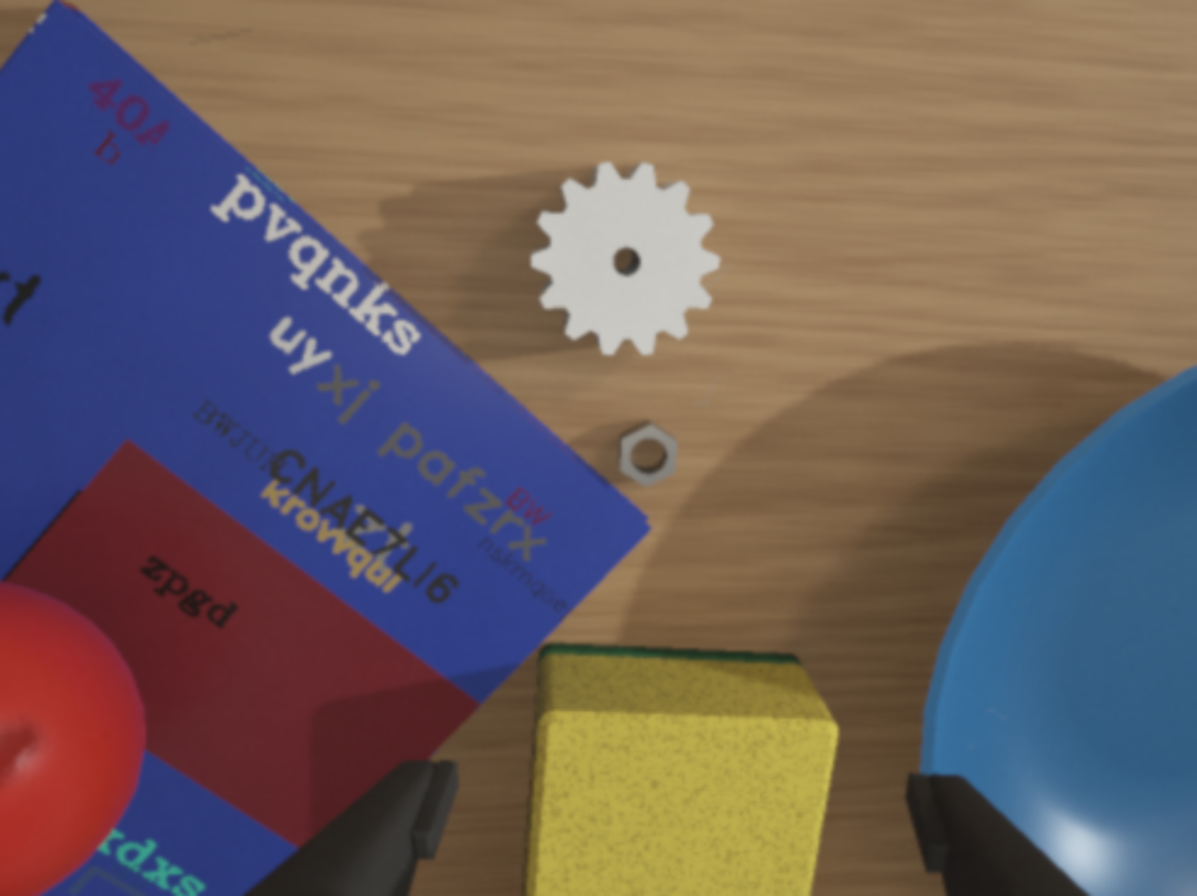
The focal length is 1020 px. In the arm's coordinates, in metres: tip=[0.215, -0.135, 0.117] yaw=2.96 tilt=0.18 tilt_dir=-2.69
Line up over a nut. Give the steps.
Nut: pixel (656, 469)
Spot straight below the gripper: (616, 513)
Offset right in the picture: about 0.011 m
Offset up in the picture: about 0.009 m
Picture right, in the arm's axes = (cos(yaw), sin(yaw)) = (cos(2.96), sin(2.96)) = (-0.984, 0.181)
Picture up, in the arm's axes = (-sin(yaw), cos(yaw)) = (-0.181, -0.984)
Move = offset right * picture right + offset up * picture up = 0.011 * (-0.984, 0.181) + 0.009 * (-0.181, -0.984) = (-0.012, -0.007) m
New position = tip + move = (0.215, -0.135) + (-0.012, -0.007) = (0.203, -0.142) m
Length of the move = sqrt((-0.012)^2 + (-0.007)^2) = 0.014 m
Lined up before the move (within 0.02 m)? 0.014 < 0.02, so yes
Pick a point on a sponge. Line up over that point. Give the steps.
Sponge: pixel (673, 807)
Spot straight below the gripper: (616, 513)
Offset right in the picture: about 0.011 m
Offset up in the picture: about -0.061 m
Picture right, in the arm's axes = (cos(yaw), sin(yaw)) = (cos(2.96), sin(2.96)) = (-0.984, 0.181)
Picture up, in the arm's axes = (-sin(yaw), cos(yaw)) = (-0.181, -0.984)
Move = offset right * picture right + offset up * picture up = 0.011 * (-0.984, 0.181) + (-0.061) * (-0.181, -0.984) = (0.000, 0.062) m
New position = tip + move = (0.215, -0.135) + (0.000, 0.062) = (0.215, -0.073) m
Length of the move = sqrt(0.000^2 + 0.062^2) = 0.062 m
Lined up before the move (within 0.02 m)? 0.062 >= 0.02, so no
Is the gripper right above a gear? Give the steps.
Gear: pixel (615, 227)
Spot straight below the gripper: (616, 513)
Offset right in the picture: about 0.000 m
Offset up in the picture: about 0.063 m
Picture right, in the arm's axes = (cos(yaw), sin(yaw)) = (cos(2.96), sin(2.96)) = (-0.984, 0.181)
Picture up, in the arm's axes = (-sin(yaw), cos(yaw)) = (-0.181, -0.984)
Move = offset right * picture right + offset up * picture up = 0.000 * (-0.984, 0.181) + 0.063 * (-0.181, -0.984) = (-0.011, -0.062) m
New position = tip + move = (0.215, -0.135) + (-0.011, -0.062) = (0.204, -0.197) m
Length of the move = sqrt((-0.011)^2 + (-0.062)^2) = 0.063 m
Lined up (within 0.02 m)? 0.063 >= 0.02, so no
